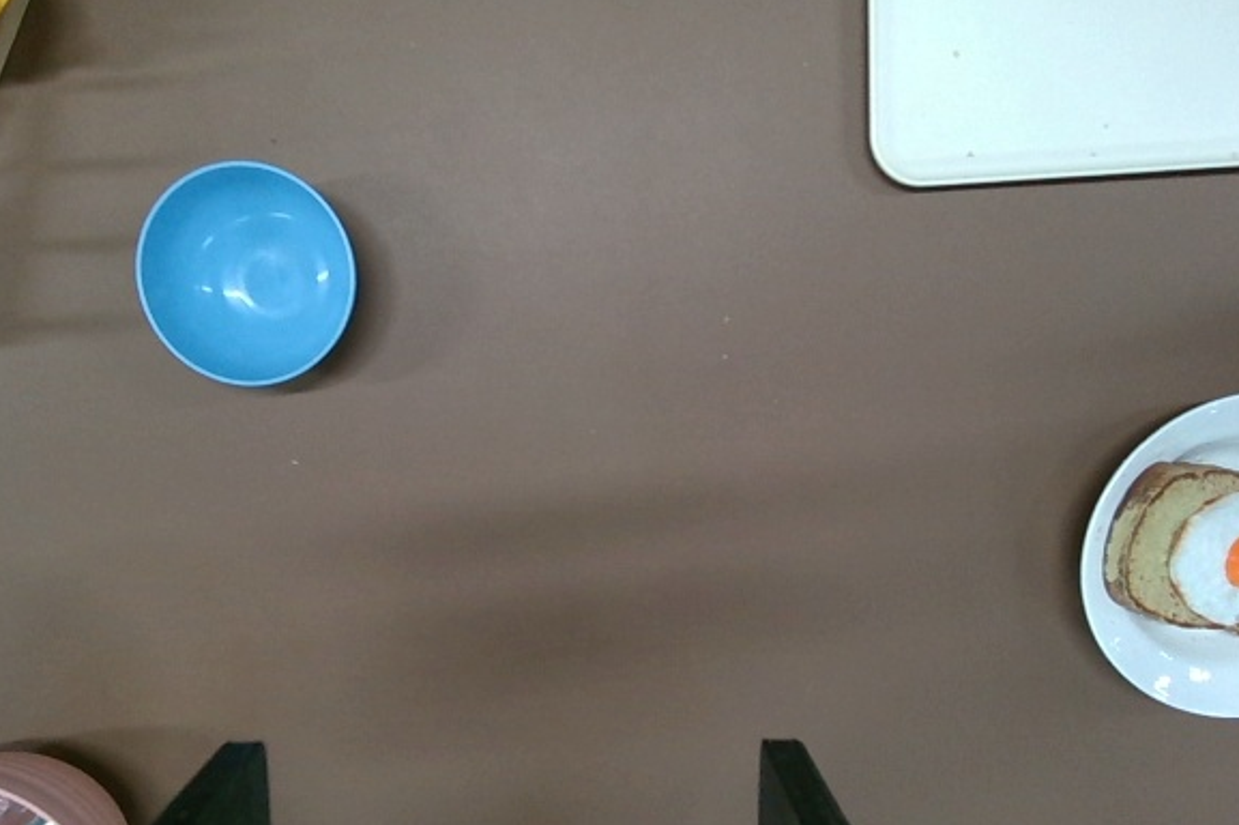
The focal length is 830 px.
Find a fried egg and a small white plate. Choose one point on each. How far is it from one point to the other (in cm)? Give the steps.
Fried egg: pixel (1186, 563), depth ≈ 54.1 cm
Small white plate: pixel (1164, 673), depth ≈ 56.1 cm
Offset across the image ≈ 7.8 cm
Depth offset = 56.1 - 54.1 = 2.0 cm
Distance = √(offset across the image² + depth offset²) = √(7.8² + 2.0²) = 8.1 cm
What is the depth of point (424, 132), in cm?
54.1
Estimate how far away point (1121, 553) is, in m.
0.541
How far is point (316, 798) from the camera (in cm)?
61.5
